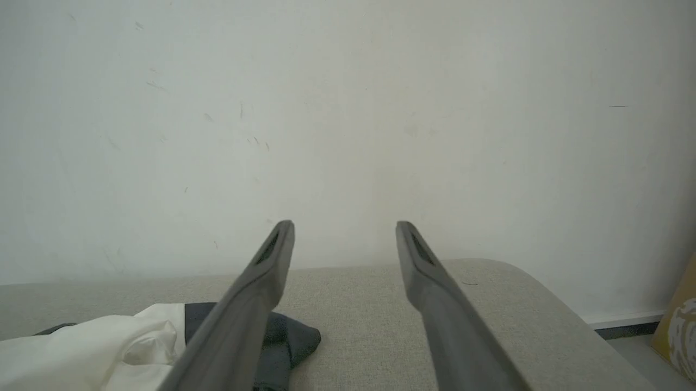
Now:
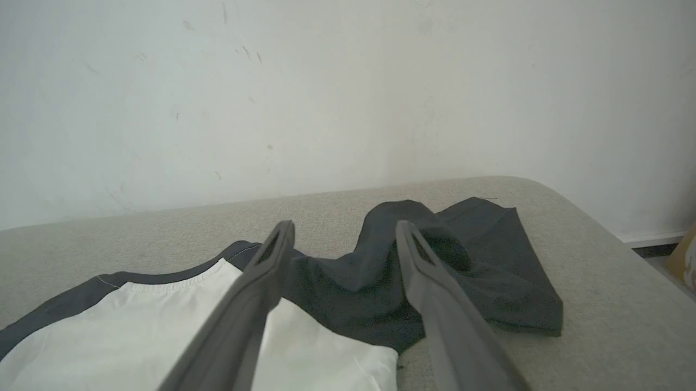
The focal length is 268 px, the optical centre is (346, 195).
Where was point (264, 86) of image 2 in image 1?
[269, 169]
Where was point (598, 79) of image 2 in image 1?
[562, 174]
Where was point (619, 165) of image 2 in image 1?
[591, 248]
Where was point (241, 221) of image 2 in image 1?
hidden
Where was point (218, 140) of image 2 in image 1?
[221, 212]
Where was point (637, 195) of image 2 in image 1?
[613, 275]
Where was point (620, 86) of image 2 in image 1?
[582, 179]
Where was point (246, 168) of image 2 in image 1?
[244, 239]
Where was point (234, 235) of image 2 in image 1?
hidden
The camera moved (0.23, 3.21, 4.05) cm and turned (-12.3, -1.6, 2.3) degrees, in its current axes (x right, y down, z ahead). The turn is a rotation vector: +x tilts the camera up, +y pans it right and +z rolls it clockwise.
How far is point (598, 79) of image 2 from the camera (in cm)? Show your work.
Match in image 1: (562, 174)
Lens distortion: too large to triangulate
Depth ≈ 42.3 cm
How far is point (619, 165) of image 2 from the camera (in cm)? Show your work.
Match in image 1: (591, 248)
Lens distortion: too large to triangulate
Depth ≈ 50.2 cm
